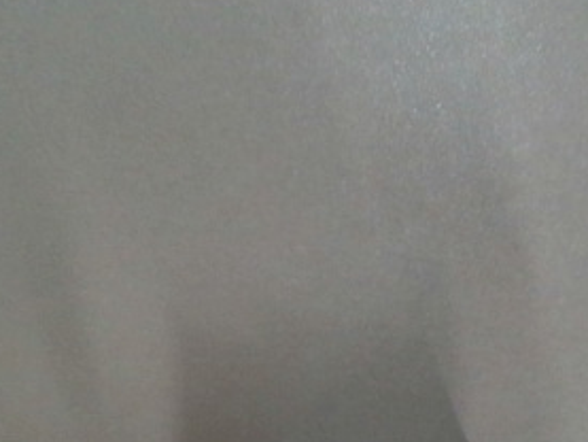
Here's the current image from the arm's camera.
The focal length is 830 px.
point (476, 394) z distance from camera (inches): 8.0
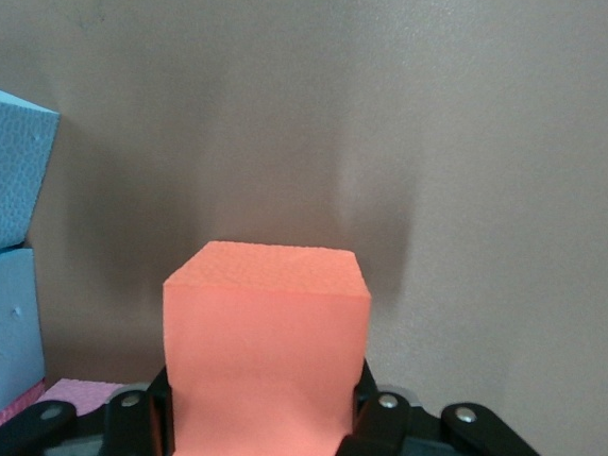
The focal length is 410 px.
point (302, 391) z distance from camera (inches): 4.8
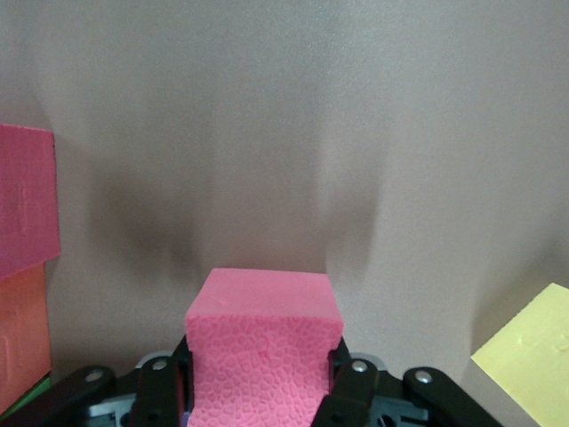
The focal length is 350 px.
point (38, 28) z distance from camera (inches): 6.2
